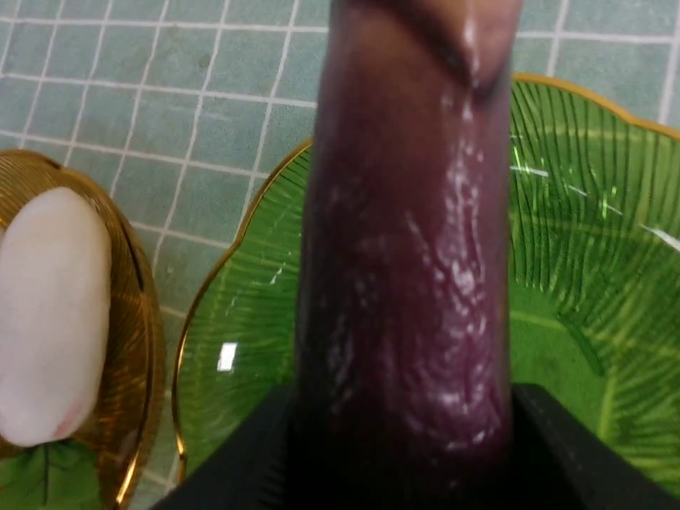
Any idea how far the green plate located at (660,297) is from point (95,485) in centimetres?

25.6 cm

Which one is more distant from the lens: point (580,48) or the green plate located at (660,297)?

point (580,48)

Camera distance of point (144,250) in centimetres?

34.9 cm

